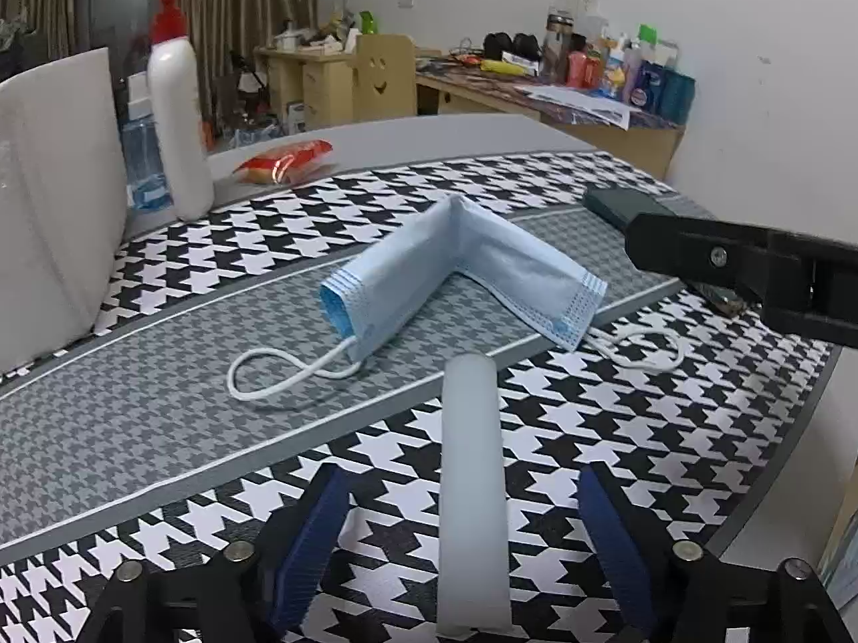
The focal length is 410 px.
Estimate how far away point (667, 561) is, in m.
0.070
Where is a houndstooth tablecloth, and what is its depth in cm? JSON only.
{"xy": [626, 430], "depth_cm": 16.8}
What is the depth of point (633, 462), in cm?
15.6
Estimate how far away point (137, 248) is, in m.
0.231
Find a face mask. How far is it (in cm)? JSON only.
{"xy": [455, 242], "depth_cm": 20.4}
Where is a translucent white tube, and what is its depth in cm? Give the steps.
Position in the image: (473, 496)
Endpoints: (438, 498), (506, 496)
Apparent span = sqrt((506 - 438)^2 + (498 - 496)^2) = 68 px
True span: about 2.3 cm
Distance = focal length * true span / apparent span = 410 * 2.3 / 68 = 13.9 cm
